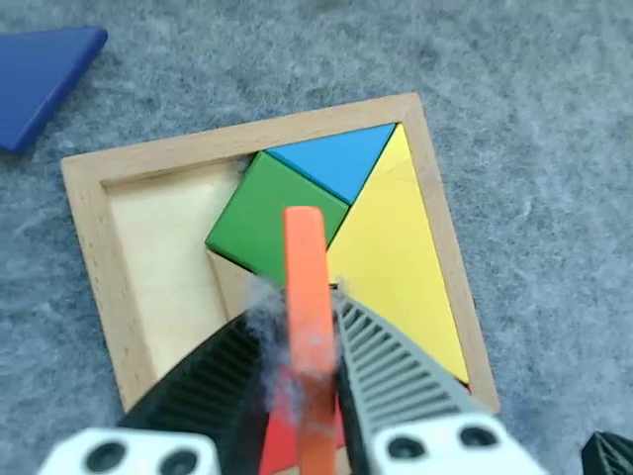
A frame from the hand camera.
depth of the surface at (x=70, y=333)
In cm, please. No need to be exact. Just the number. 13
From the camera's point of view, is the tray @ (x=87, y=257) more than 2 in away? yes
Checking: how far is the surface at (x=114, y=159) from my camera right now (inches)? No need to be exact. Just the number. 5
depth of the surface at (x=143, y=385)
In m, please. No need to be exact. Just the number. 0.13
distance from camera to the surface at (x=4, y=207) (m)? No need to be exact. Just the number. 0.13
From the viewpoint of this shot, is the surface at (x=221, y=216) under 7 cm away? no
